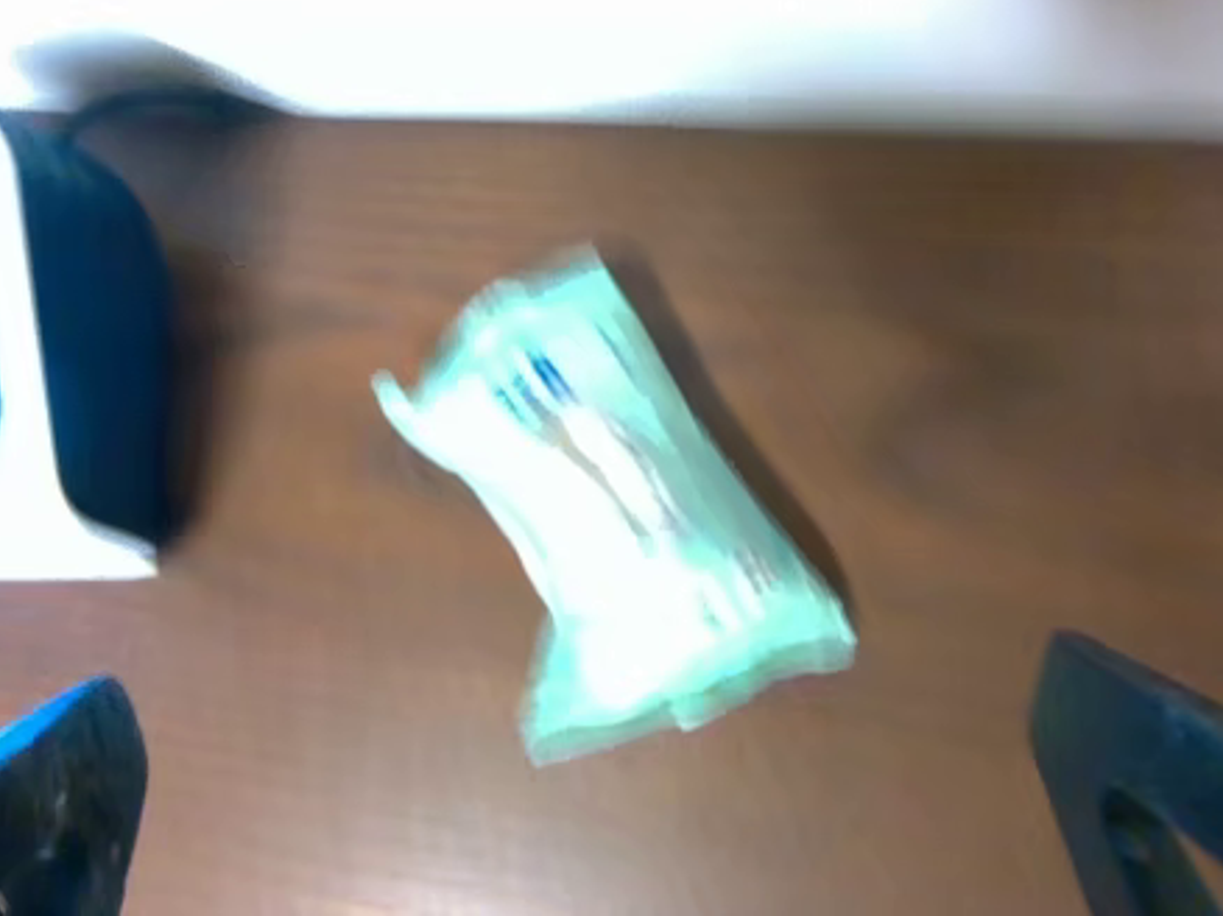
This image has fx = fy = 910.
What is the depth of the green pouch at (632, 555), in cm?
24.8
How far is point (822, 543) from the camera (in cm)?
23.3
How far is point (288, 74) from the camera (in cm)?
26.6
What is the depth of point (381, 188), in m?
0.278
